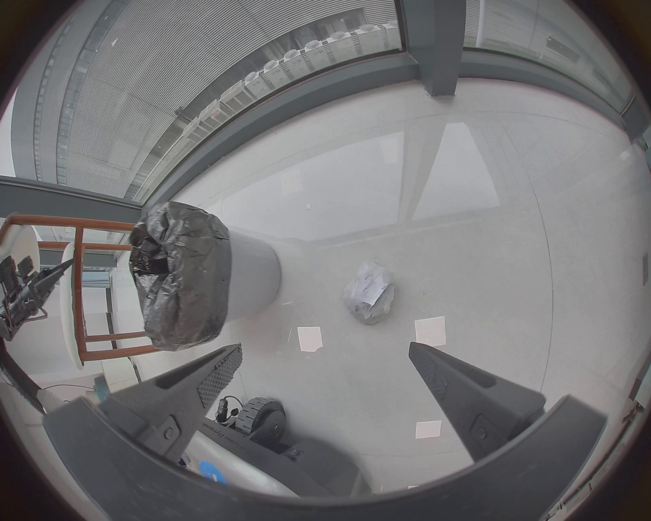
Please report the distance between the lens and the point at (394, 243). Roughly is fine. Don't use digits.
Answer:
Thirty-two centimetres.
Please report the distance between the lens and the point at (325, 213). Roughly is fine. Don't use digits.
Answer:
Thirty-seven centimetres.
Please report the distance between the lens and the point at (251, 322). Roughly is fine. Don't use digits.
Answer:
Forty-three centimetres.
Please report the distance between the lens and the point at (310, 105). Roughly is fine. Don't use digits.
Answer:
Thirty-eight centimetres.
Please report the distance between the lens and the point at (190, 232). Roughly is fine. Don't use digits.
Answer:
Nineteen centimetres.
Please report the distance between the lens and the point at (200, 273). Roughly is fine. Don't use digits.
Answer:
Nineteen centimetres.
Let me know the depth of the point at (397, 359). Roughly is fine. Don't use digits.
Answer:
Thirty centimetres.
